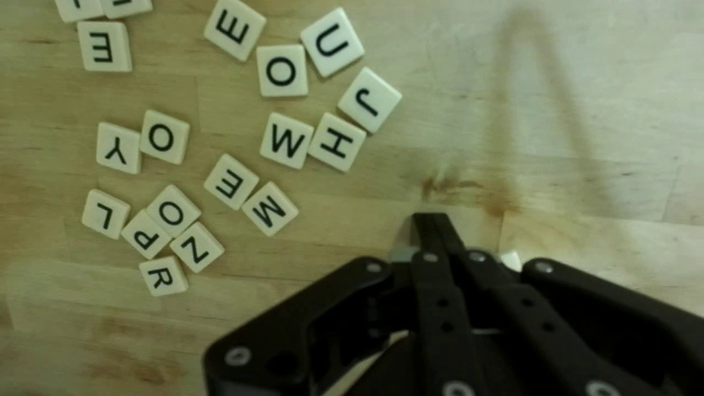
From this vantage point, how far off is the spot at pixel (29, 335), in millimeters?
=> 221 millimeters.
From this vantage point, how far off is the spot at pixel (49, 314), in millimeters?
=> 215 millimeters.
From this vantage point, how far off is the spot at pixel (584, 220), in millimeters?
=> 165 millimeters.
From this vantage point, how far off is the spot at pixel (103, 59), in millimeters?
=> 163 millimeters.
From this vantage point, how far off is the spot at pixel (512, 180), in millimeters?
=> 163 millimeters.
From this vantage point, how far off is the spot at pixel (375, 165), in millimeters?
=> 168 millimeters.
